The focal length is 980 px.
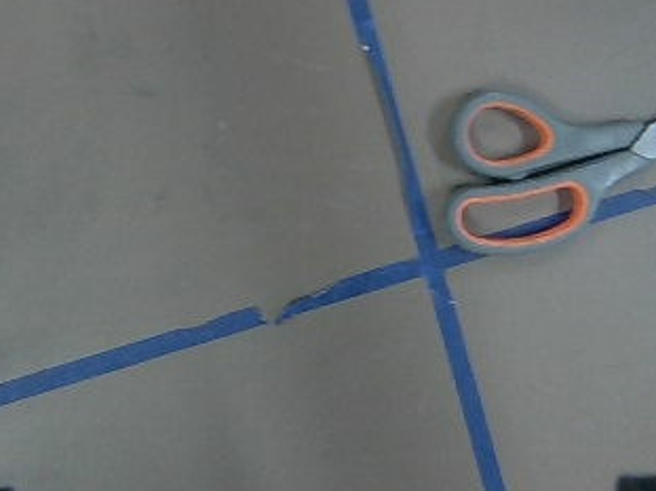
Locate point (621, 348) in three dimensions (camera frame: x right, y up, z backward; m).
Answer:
(0.141, -0.049, -0.498)

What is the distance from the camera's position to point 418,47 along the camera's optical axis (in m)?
0.47

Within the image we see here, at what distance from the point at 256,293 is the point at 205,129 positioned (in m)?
0.08

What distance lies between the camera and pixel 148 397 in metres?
0.46

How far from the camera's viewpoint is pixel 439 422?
1.594 ft

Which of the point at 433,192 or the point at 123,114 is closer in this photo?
the point at 123,114

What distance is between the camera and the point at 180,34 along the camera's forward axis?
0.45 m

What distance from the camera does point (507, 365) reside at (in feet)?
1.60

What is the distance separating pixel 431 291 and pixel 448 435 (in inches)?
2.71

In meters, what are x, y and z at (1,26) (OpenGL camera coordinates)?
(-0.150, 0.100, -0.433)

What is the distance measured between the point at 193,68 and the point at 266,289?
0.11 m

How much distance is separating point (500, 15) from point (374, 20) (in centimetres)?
6.2

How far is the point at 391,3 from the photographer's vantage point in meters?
0.46

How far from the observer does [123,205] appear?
1.477 ft

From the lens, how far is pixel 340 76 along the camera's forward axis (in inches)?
18.18

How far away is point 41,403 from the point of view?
453mm

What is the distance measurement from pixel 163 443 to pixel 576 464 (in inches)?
7.84

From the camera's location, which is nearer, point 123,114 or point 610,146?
point 123,114

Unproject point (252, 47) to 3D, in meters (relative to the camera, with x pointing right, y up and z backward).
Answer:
(-0.035, 0.093, -0.453)

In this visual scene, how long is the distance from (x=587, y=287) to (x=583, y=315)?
13 millimetres

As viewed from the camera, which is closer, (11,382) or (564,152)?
(11,382)
